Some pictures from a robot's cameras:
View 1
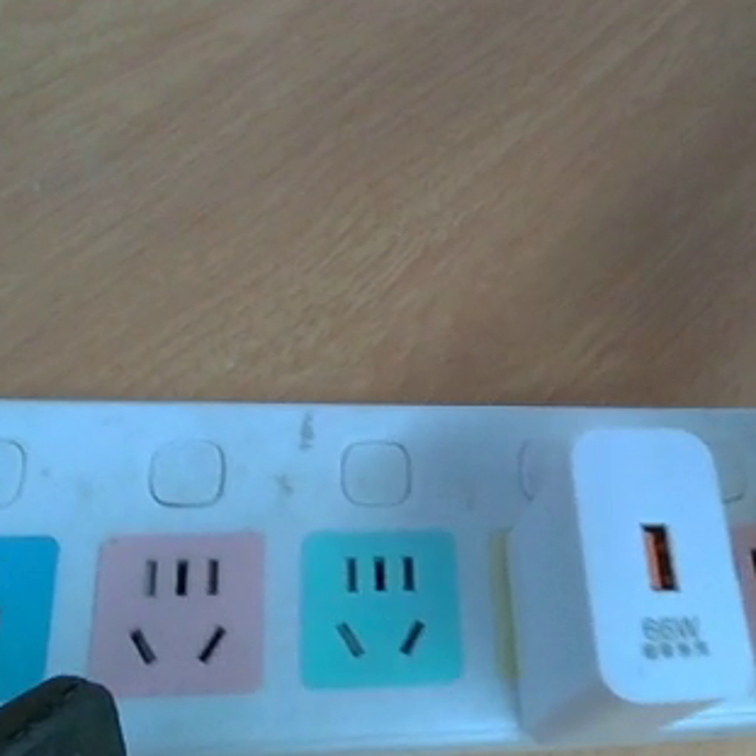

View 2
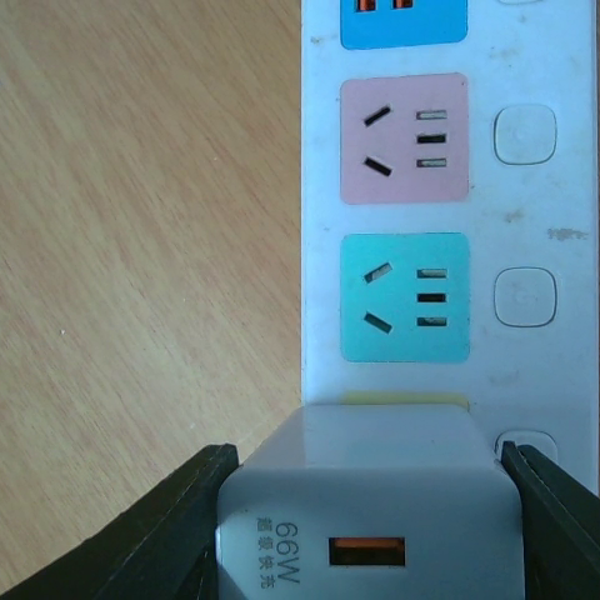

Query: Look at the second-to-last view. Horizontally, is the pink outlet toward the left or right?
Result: left
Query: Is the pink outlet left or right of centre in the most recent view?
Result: right
